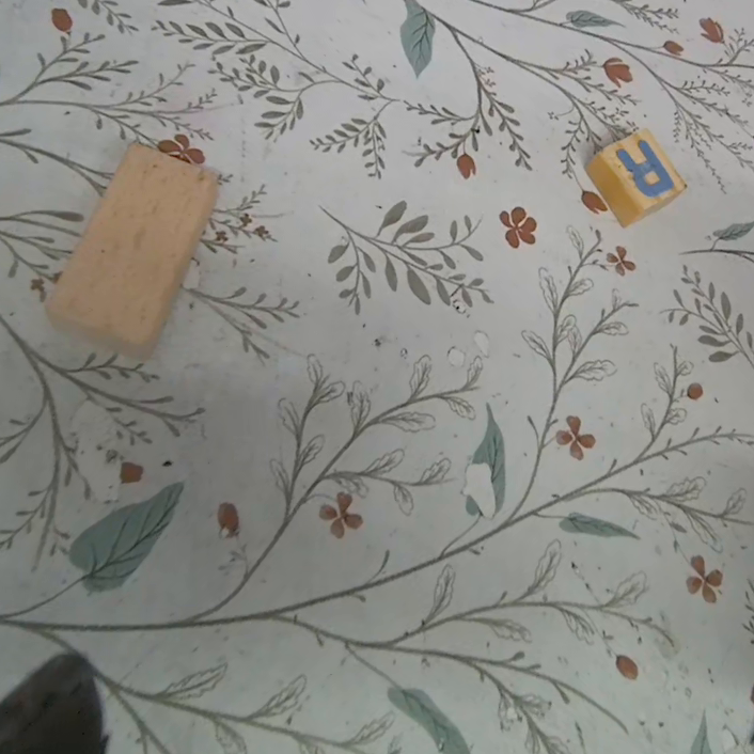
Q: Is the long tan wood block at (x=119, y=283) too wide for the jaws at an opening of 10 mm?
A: Yes
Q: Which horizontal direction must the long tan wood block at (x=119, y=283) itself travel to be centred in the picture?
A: Right
